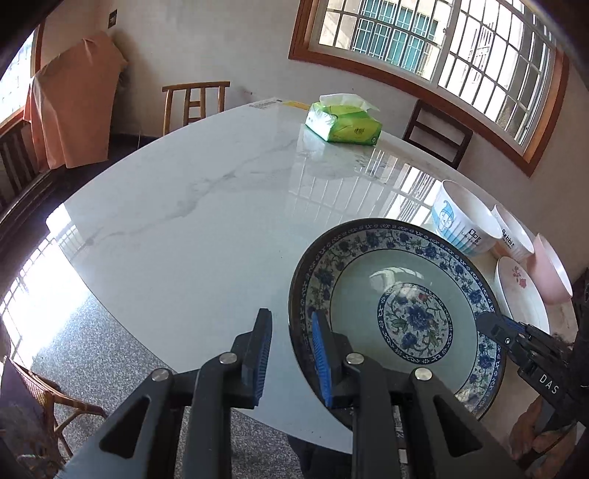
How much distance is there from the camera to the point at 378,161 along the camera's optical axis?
365mm

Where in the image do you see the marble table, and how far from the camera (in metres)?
[191, 228], 0.194 metres

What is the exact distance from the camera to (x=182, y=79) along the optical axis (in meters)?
1.03

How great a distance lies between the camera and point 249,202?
0.753 feet

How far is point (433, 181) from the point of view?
0.38 m

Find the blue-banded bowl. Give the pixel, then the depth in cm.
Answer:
[462,223], 19.5 cm

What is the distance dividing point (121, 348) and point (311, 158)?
91.8 centimetres

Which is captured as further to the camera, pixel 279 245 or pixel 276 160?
pixel 276 160

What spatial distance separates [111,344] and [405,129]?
1624 mm

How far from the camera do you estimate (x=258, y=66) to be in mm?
891

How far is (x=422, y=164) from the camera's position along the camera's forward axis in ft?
1.41

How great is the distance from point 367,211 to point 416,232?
82mm

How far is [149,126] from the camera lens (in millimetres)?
1360

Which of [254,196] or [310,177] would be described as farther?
[310,177]

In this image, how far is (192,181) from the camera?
241mm

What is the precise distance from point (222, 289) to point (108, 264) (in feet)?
0.37

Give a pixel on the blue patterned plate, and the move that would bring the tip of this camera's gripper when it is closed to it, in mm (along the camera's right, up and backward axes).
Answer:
(396, 313), offset (80, -10, -22)

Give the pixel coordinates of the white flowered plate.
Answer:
(521, 291)

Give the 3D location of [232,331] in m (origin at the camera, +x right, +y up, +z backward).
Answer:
(-0.039, -0.052, -0.144)

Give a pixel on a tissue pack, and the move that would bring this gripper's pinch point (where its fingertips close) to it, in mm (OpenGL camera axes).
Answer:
[342,123], offset (94, 268, -218)

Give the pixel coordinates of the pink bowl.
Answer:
[550, 273]

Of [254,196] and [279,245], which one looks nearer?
[279,245]

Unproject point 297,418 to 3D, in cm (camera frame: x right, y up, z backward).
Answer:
(0.4, -10.1, -11.3)
